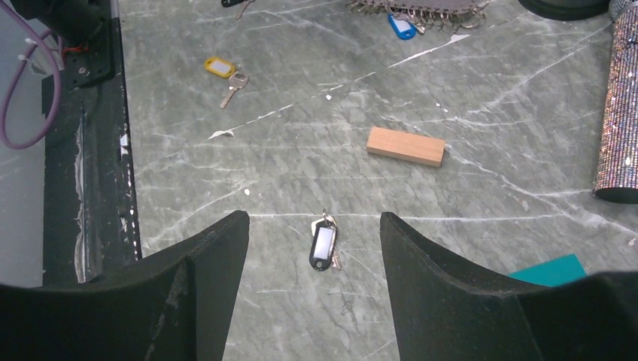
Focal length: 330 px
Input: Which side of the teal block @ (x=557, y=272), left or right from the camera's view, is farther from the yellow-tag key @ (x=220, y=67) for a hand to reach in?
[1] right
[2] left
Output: [1] right
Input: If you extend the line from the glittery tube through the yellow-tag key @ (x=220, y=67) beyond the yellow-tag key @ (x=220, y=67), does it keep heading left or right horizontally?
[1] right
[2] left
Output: [2] left
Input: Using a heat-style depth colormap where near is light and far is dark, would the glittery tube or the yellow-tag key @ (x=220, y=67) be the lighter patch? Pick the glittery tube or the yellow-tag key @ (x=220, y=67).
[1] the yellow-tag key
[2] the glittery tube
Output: [2] the glittery tube
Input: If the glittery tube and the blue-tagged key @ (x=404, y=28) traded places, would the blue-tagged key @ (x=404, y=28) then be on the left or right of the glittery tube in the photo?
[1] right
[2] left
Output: [1] right
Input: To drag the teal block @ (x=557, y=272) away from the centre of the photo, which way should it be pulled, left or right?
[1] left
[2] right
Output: [2] right
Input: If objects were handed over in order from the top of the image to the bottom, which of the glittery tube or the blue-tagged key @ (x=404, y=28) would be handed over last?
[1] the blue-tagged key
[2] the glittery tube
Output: [2] the glittery tube
